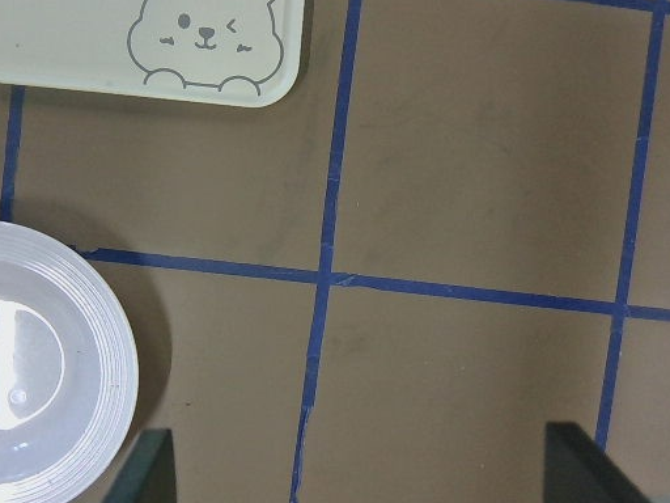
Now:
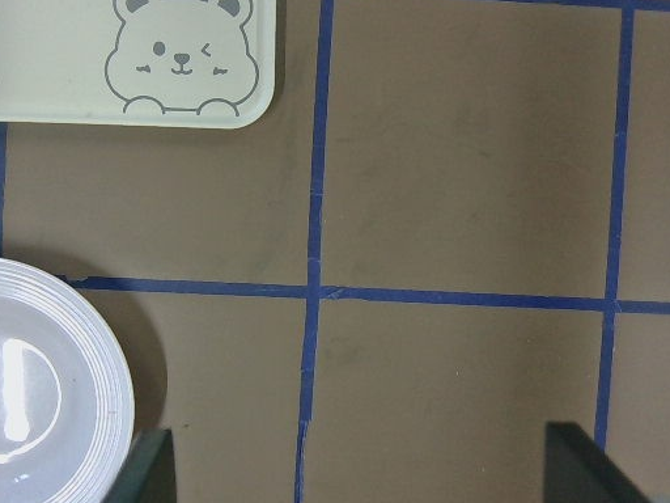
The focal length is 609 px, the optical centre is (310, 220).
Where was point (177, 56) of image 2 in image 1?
[201, 30]
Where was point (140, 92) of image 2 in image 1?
[162, 64]
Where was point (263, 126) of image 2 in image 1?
[285, 107]
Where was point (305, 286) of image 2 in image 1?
[316, 271]
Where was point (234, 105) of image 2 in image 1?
[257, 84]
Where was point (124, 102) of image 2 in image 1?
[146, 74]
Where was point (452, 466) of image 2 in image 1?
[451, 460]
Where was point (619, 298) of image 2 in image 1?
[629, 302]
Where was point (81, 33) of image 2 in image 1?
[106, 0]
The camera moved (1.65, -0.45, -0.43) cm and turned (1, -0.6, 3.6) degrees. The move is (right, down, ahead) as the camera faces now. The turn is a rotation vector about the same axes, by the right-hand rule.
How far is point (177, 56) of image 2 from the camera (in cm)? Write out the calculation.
Same point in image 1: (201, 30)
Lens distortion: small
With the camera's turn undone = (201, 30) rotated by (-1, 0.6, -3.6) degrees = (197, 49)
Shift in x = 197 − 177 = 20 px
Pixels from centre = 197 − 310 = -113 px
Depth = (focal length × move right − pixels from centre × move ahead) / shift = (609 × 1.65 − (-113) × (-0.43)) / 20 = (1004.85 − 48.59) / 20 = 956.26 / 20 = 47.8 cm
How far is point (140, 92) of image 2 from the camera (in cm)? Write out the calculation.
Same point in image 1: (162, 64)
Lens distortion: small
With the camera's turn undone = (162, 64) rotated by (-1, 0.6, -3.6) degrees = (160, 85)
Shift in x = 160 − 140 = 20 px
Pixels from centre = 160 − 310 = -150 px
Depth = (focal length × move right − pixels from centre × move ahead) / shift = (609 × 1.65 − (-150) × (-0.43)) / 20 = (1004.85 − 64.5) / 20 = 940.35 / 20 = 47.0 cm
